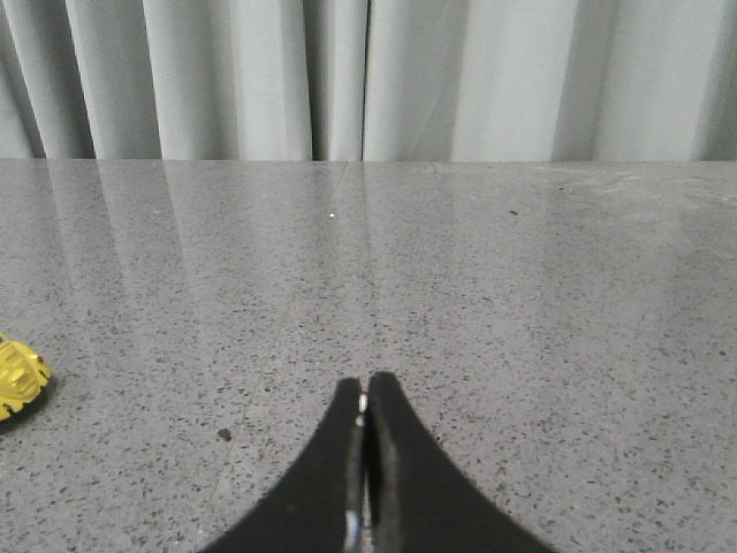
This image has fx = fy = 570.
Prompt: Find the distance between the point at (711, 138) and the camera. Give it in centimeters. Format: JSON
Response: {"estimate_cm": 66.2}

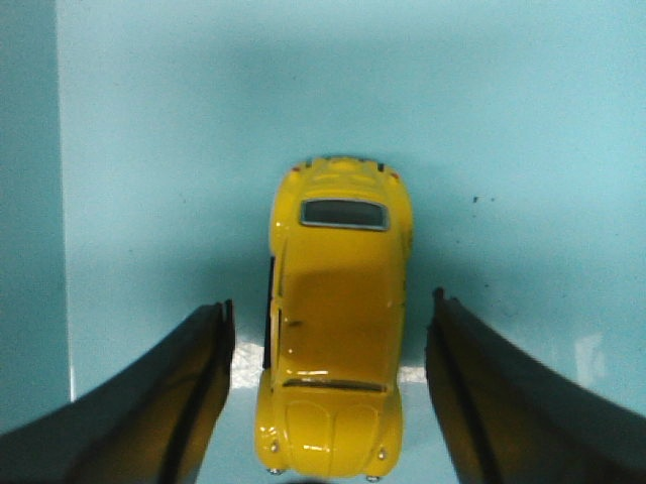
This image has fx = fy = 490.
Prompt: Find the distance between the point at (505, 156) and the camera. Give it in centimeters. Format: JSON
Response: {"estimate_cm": 17.8}

